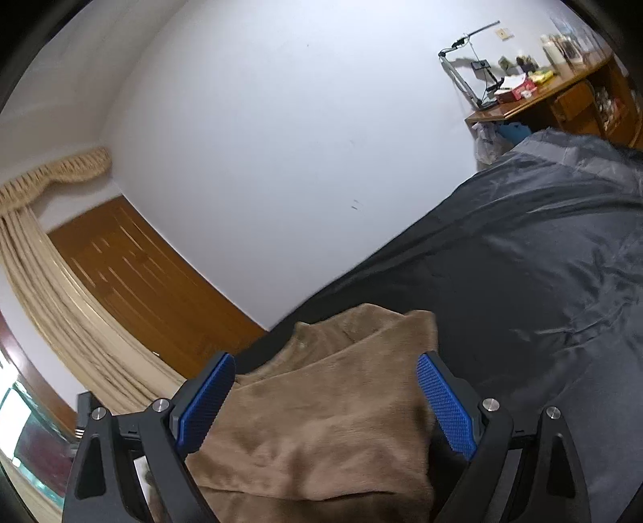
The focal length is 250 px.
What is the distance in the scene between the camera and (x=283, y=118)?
1.199 metres

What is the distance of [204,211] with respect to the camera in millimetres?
1543

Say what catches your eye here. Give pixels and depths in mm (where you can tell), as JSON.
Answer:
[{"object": "garment", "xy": [322, 423]}, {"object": "wooden door", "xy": [133, 274], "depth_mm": 1286}, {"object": "wooden desk", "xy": [534, 97]}, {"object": "dark bed cover", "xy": [522, 282], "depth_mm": 171}]

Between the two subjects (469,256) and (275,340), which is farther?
(275,340)

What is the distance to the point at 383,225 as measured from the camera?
150.5 centimetres

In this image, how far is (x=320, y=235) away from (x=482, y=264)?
1.405m

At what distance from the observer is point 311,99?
1.128 metres

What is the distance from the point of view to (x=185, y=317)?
1.504 m

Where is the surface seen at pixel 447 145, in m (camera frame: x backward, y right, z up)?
(-1.181, 0.722, 0.803)

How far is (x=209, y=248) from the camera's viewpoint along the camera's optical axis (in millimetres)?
1705

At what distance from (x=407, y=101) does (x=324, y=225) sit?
93.5cm

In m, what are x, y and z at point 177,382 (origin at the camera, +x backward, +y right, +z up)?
(-1.017, -0.740, -0.506)

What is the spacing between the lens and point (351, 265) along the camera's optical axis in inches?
66.01

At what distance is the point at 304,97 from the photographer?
1123mm

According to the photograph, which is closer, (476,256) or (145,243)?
(476,256)

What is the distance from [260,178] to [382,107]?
84.7cm

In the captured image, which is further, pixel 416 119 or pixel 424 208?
pixel 424 208

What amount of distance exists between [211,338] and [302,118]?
1550 mm
